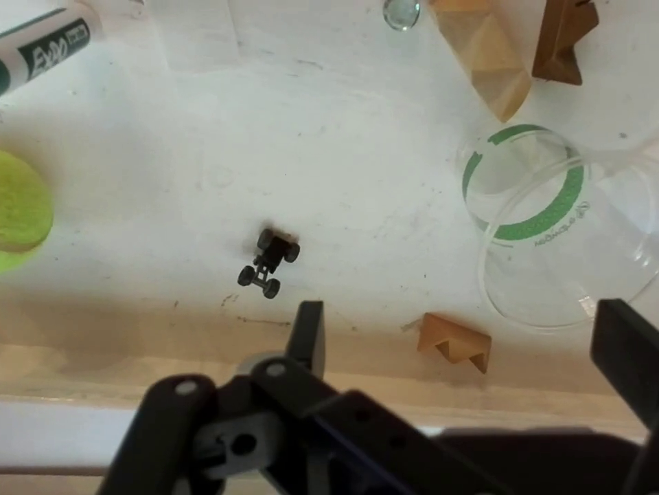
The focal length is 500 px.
Which is closer to the camera if you compare the tiny black wheeled toy seen at 269,261 and the point at 27,218?
point at 27,218
quick q: the point at 61,242 under 410 millimeters from the cam?
yes
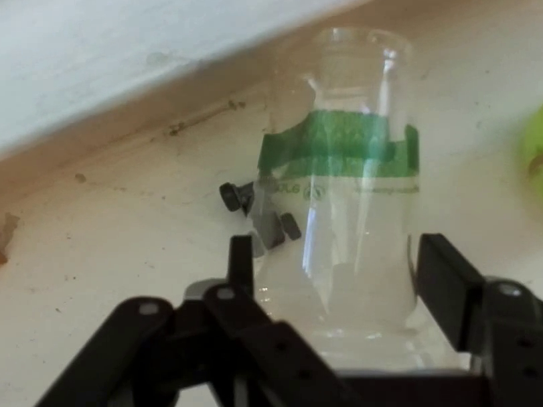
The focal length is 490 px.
Which is closer to the camera if you compare the point at 523,303 and the point at 461,183?
point at 523,303
quick q: the point at 246,104 under 310 millimeters from the cam?
yes
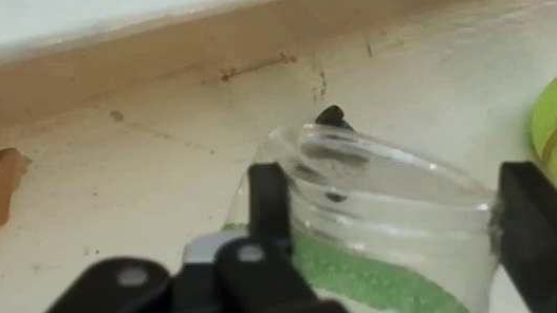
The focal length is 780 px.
Which is closer to the camera if you compare the point at 315,200 and the point at 23,254?
point at 315,200
quick q: the cup seen at 393,282 under 87 millimeters from the cam?
no
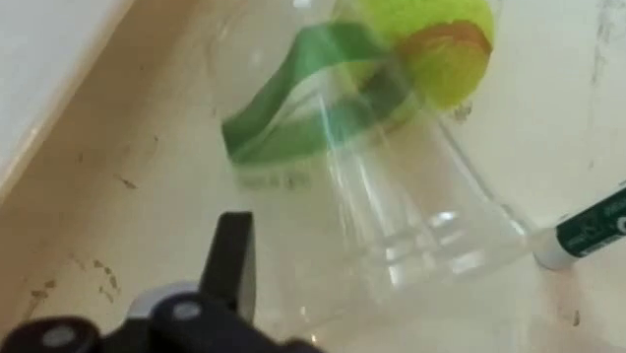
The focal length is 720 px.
quick q: the point at 216,100 under 200 millimeters from the cam?
no
